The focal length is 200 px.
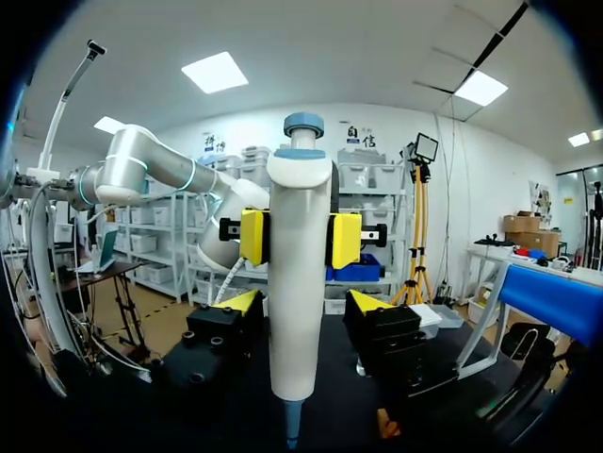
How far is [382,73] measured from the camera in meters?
1.566

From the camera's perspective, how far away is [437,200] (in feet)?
7.015

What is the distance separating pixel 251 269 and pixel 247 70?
211.1cm

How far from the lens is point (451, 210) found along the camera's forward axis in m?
2.123

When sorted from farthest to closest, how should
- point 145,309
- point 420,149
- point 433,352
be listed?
1. point 145,309
2. point 420,149
3. point 433,352

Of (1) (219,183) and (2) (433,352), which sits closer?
(2) (433,352)

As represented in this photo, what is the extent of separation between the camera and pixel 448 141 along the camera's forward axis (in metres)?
2.105

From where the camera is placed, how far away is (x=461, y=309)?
5.831 ft

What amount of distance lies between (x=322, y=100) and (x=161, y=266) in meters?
3.205

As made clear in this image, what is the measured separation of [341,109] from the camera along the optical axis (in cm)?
227.8

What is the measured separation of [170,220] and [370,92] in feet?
9.609

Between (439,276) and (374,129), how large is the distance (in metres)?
2.106

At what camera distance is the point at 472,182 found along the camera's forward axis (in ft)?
6.793

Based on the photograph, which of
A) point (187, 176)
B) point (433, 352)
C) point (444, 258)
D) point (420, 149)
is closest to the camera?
point (433, 352)

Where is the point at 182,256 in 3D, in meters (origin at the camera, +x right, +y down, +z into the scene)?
(-1.669, 0.480, 2.292)

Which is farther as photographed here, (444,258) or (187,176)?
(444,258)

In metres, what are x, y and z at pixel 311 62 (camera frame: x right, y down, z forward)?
(0.057, -1.575, 1.529)

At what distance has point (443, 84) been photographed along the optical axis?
4.759ft

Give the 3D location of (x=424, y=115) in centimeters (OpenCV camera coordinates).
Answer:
(167.0, -147.4, 214.4)

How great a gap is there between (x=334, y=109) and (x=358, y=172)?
3.690 feet

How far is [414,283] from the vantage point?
150.9cm

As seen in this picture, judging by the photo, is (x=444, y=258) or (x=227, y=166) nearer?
(x=227, y=166)

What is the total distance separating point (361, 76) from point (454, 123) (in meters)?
1.682
